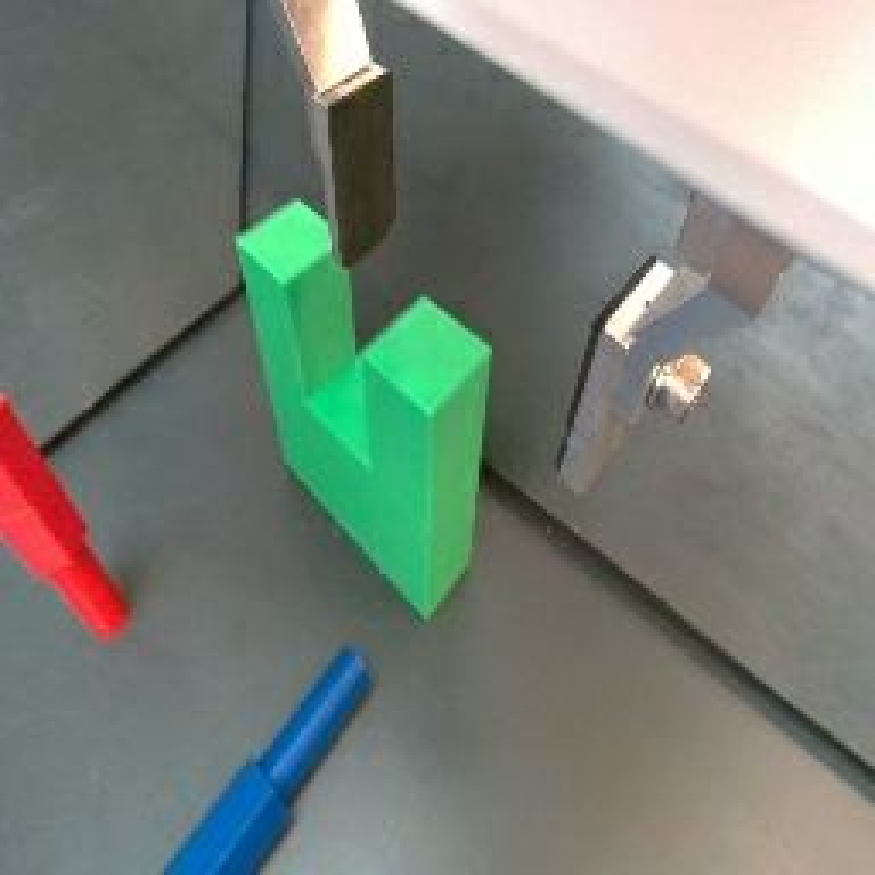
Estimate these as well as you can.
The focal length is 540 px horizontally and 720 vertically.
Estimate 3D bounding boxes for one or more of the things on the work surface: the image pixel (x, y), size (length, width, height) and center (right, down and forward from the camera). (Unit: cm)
- green U-shaped block: [387, 439]; [9.9, 3.2, 10.0]; [-3.0, -0.2, 22.2] cm

